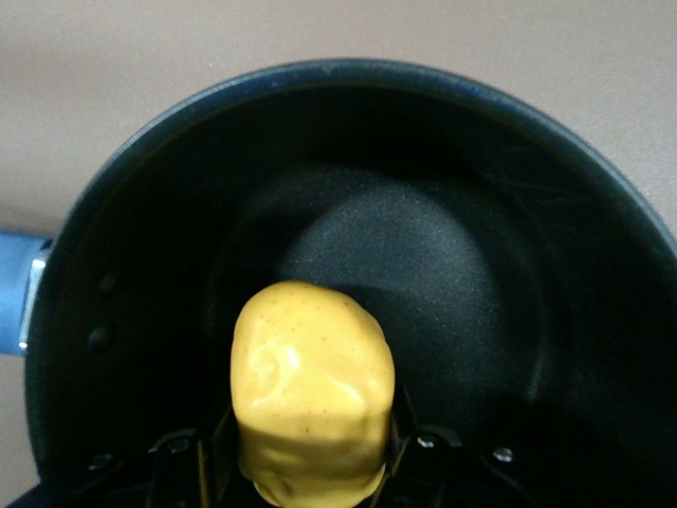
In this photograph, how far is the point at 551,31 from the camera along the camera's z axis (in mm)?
158

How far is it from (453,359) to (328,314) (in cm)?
7.7

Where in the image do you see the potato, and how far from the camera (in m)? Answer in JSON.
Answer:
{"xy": [311, 387], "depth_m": 0.115}

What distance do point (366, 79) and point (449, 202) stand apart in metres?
0.09

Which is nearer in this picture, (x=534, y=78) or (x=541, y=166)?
(x=541, y=166)

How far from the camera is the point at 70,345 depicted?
116 mm

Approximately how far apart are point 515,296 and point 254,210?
116mm

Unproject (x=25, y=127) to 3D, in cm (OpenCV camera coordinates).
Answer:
(-15.8, -6.4, 20.3)

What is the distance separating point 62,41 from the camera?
0.20m

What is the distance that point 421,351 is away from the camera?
0.575 feet

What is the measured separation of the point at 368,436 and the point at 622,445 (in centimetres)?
7.1

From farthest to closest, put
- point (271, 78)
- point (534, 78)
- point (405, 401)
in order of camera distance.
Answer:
point (534, 78) → point (405, 401) → point (271, 78)

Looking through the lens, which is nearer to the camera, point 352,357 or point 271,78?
point 271,78

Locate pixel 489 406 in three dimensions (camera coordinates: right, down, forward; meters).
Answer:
(0.062, 0.063, 0.171)

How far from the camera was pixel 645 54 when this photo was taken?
15.3 centimetres

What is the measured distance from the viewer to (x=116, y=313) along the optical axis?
13.3cm

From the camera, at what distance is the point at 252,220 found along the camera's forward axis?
0.18m

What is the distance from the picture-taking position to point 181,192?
131mm
